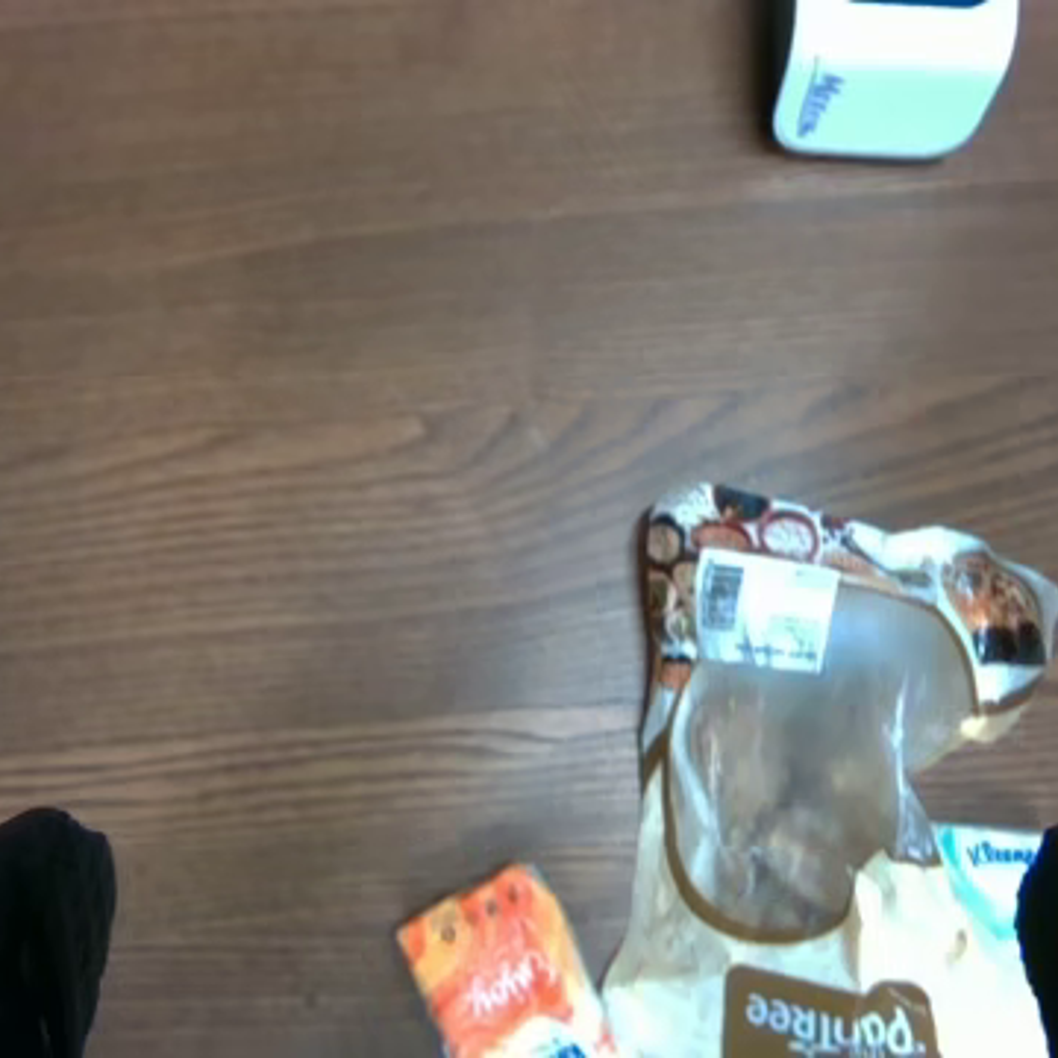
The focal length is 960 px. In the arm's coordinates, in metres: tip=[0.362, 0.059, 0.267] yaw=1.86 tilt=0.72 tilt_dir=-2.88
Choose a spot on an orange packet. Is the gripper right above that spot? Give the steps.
Orange packet: pixel (495, 959)
Going straight down, the gripper lands at: (529, 811)
Offset right in the image ≈ -0.011 m
Offset up in the image ≈ -0.048 m
Image right, in the arm's axes = (cos(yaw), sin(yaw)) = (cos(1.86), sin(1.86)) = (-0.285, 0.958)
Image up, in the arm's axes = (-sin(yaw), cos(yaw)) = (-0.958, -0.285)
Move = offset right * image right + offset up * image up = -0.011 * (-0.285, 0.958) + (-0.048) * (-0.958, -0.285) = (0.049, 0.003) m
Goal = tip + move = (0.362, 0.059) + (0.049, 0.003) = (0.411, 0.062) m
Length of the move = sqrt(0.049^2 + 0.003^2) = 0.049 m
Lined up (within 0.02 m)? 0.049 >= 0.02, so no
